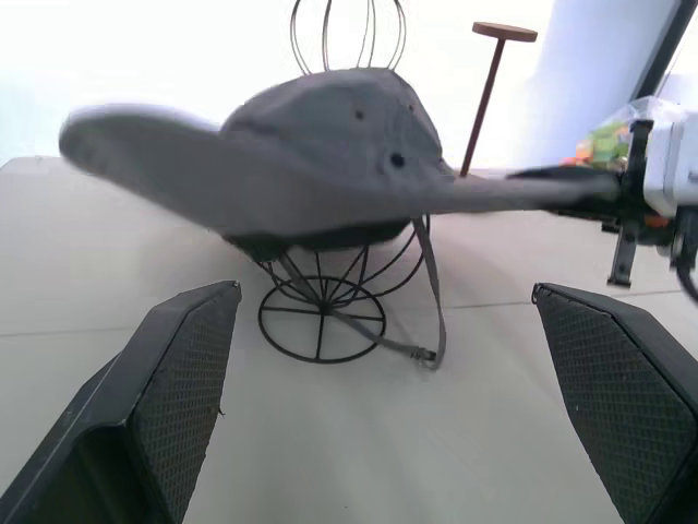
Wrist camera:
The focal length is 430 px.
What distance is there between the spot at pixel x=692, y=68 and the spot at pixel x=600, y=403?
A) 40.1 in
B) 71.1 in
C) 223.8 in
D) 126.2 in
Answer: A
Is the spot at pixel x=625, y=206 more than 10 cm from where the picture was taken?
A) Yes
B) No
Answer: A
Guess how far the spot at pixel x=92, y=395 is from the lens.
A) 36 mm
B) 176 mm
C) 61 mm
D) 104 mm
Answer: C
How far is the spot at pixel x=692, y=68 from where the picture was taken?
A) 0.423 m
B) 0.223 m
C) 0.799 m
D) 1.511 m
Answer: C
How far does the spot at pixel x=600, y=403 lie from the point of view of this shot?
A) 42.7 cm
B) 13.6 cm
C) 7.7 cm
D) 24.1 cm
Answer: C
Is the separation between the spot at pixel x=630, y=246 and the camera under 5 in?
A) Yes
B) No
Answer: B
